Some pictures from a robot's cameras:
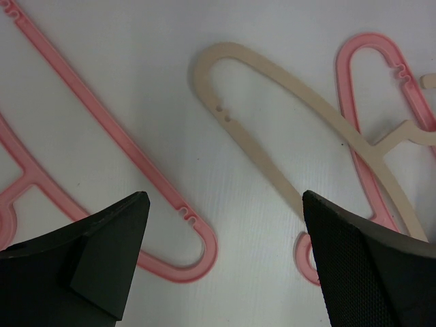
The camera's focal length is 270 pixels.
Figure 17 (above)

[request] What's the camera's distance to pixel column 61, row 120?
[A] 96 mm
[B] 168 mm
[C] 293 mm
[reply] C
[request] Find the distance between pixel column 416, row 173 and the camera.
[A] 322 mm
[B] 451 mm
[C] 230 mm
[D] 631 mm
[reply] A
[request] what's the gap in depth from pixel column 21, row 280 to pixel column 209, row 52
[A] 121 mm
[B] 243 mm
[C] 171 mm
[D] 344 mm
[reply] B
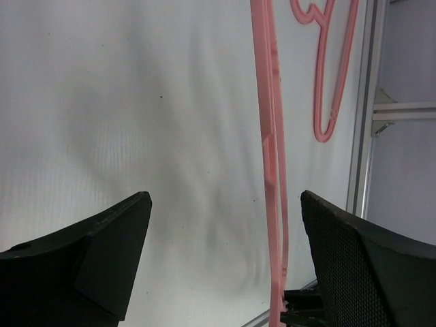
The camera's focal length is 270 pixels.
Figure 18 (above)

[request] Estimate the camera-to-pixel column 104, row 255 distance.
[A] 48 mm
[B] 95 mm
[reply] B
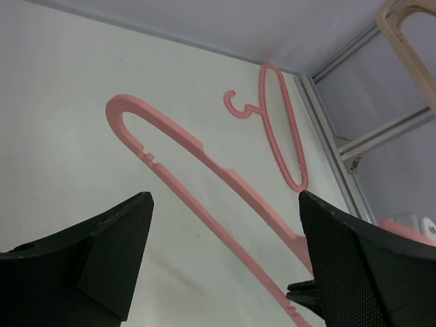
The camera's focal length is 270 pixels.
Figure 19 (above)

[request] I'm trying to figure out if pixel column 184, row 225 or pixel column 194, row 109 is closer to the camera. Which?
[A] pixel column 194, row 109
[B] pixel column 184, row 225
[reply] B
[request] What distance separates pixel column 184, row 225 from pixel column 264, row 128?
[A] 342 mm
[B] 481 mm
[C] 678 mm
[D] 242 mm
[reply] A
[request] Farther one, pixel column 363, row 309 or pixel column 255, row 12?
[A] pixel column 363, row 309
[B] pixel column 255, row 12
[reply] B
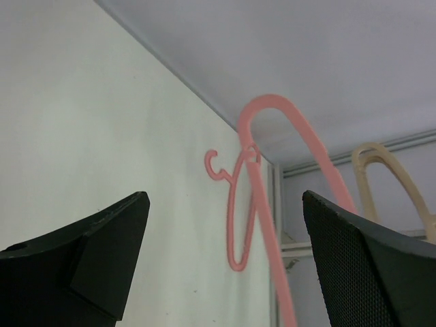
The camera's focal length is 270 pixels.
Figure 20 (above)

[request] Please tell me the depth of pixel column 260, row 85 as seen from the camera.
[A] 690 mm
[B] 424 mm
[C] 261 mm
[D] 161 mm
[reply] A
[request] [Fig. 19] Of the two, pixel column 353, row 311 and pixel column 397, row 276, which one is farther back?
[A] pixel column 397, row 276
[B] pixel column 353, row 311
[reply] B
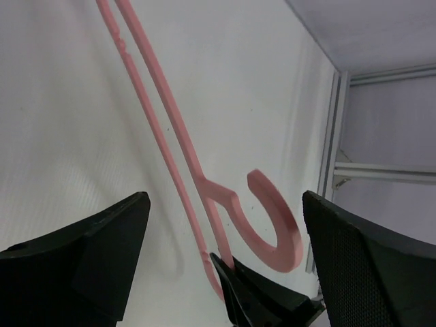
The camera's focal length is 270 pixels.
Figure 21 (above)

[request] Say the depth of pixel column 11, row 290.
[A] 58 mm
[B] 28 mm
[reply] A
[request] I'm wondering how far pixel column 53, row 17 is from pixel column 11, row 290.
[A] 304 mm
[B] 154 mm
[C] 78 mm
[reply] A
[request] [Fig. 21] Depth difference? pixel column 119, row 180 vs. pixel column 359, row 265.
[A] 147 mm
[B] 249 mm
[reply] B
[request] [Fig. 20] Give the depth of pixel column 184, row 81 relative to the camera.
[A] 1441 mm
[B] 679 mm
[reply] B
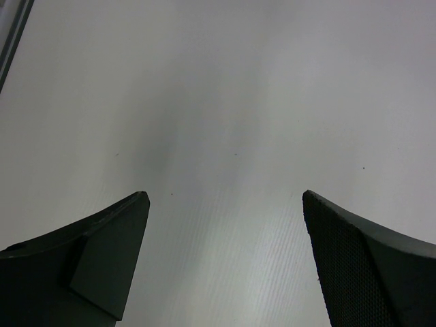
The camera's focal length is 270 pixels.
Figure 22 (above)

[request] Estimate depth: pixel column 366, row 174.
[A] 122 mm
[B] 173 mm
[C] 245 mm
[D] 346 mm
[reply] D
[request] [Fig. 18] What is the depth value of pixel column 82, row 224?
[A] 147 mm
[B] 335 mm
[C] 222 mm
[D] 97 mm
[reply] D
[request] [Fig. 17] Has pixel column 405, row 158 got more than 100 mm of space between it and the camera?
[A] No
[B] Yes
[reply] B
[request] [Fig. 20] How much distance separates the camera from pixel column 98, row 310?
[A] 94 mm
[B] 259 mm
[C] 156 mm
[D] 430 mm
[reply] A
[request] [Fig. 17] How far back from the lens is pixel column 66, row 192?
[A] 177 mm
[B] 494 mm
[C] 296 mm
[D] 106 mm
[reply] C
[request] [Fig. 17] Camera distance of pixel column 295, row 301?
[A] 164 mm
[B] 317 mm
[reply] B
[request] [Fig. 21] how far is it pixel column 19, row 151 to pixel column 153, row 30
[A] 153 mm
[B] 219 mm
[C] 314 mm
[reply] B
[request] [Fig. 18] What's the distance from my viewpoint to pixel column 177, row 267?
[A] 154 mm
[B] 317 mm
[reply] B
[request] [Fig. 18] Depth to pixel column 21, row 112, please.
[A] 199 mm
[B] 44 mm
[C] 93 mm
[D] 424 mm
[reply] A
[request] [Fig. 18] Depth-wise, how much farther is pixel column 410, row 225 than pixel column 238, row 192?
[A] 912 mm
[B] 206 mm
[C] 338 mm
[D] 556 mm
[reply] C
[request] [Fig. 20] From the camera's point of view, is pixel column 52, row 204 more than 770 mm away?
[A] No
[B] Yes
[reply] A
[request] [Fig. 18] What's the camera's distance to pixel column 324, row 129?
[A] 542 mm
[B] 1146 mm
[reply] A
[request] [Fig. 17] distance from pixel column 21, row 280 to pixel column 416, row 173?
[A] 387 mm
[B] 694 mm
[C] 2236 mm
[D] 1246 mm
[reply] A
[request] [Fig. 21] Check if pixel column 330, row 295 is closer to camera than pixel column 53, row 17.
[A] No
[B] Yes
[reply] B
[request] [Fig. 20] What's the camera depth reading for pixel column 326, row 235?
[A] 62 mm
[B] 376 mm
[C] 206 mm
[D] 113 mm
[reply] D
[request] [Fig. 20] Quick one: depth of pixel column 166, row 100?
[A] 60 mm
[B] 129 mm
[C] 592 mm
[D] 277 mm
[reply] C
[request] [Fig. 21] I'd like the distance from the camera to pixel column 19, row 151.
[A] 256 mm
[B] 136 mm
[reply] A
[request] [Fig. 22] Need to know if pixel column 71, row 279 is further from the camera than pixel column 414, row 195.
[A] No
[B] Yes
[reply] A
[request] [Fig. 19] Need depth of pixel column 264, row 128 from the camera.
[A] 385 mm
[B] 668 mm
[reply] B
